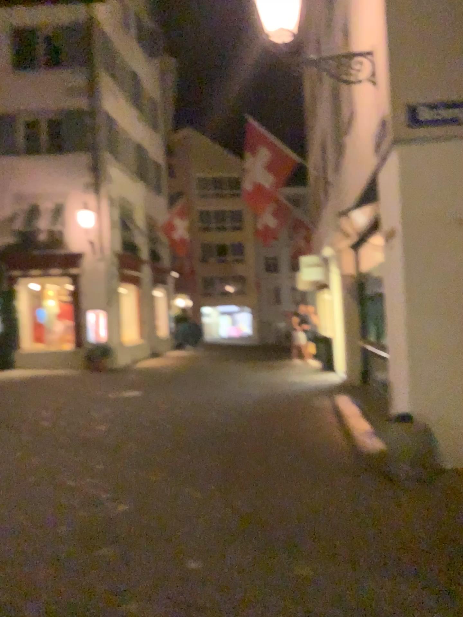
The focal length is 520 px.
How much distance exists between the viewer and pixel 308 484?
4359 millimetres

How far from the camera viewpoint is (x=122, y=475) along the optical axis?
477cm

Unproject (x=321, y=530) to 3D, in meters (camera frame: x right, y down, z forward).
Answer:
(0.61, 1.54, 3.53)

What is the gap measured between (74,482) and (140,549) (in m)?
1.51

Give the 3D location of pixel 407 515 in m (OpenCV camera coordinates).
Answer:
(1.25, 1.52, 3.70)

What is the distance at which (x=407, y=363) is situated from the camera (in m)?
4.78

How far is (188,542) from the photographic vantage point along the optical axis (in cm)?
342

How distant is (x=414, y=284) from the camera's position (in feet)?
15.6

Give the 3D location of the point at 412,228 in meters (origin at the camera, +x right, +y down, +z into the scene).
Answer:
(1.68, -0.67, 4.84)

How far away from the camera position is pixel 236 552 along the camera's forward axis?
3.27m

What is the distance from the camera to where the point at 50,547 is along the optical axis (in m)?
3.41

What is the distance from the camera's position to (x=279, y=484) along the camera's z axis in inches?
173

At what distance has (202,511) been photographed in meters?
3.92

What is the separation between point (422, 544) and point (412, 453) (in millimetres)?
1319
